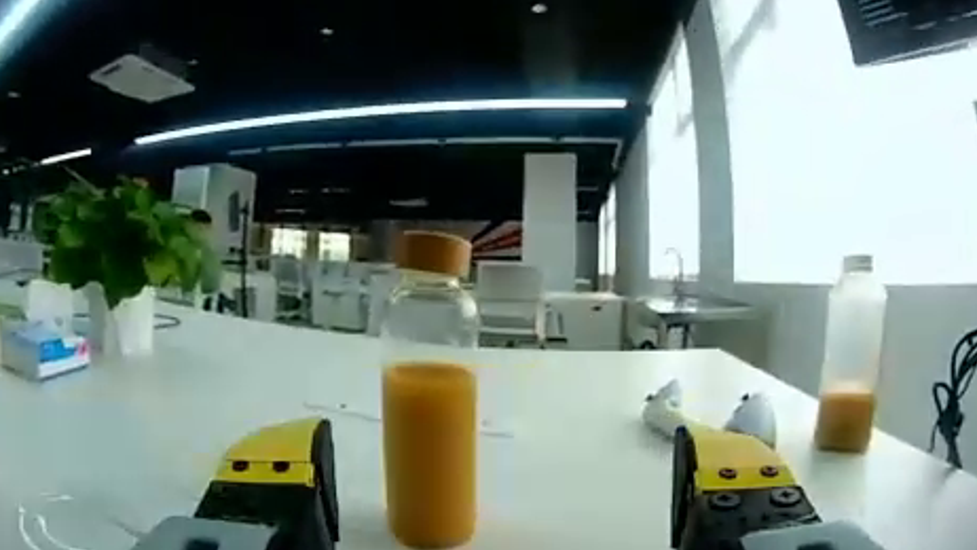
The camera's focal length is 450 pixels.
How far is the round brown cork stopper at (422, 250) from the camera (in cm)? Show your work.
True span ≈ 4.8 cm
Endpoints: (396, 247), (469, 257)
Span in the image = √((469 − 396)² + (257 − 247)²) = 74 px
Depth = focal length × true span ÷ span in the image = 450 × 4.8 ÷ 74 = 29.2 cm
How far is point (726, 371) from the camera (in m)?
0.79
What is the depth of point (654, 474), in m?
0.37
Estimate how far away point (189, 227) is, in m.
0.64
